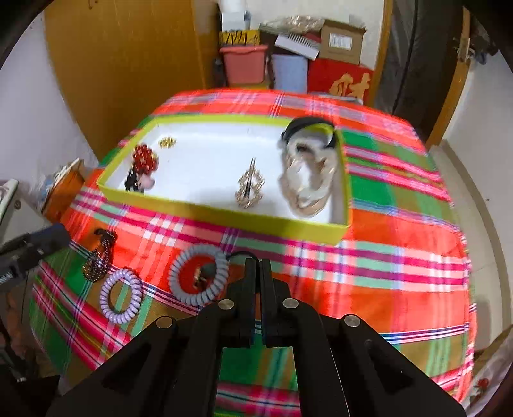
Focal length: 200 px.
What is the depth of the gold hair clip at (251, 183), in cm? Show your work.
Actual size ≈ 2.7 cm
Edge pixels: (238, 180), (262, 186)
Size in pixels = √((262 − 238)² + (186 − 180)²) = 25 px
Depth = focal length × actual size ÷ size in pixels = 200 × 2.7 ÷ 25 = 21.6 cm
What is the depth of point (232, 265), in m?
0.16
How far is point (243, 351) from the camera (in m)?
0.12
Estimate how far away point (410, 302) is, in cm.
12.9
